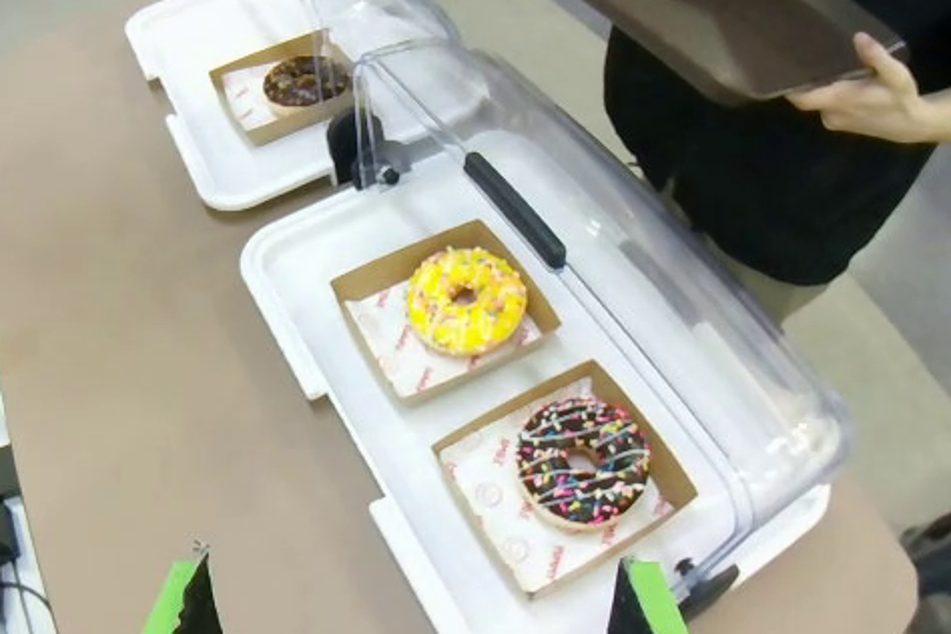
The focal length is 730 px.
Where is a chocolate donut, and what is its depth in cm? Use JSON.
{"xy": [299, 83], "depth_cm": 73.9}
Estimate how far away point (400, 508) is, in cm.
50.4
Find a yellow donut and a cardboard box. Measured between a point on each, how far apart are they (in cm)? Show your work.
Yellow donut: pixel (468, 295), depth ≈ 56.7 cm
Cardboard box: pixel (370, 293), depth ≈ 60.4 cm
Gap across the image ≈ 7.8 cm
Depth gap = 60.4 − 56.7 = 3.7 cm
Total distance = √(gap across the image² + depth gap²) = √(7.8² + 3.7²) = 8.6 cm
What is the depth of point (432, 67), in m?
0.527
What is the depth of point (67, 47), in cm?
91.1
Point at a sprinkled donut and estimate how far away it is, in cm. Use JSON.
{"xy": [580, 500], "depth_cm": 46.3}
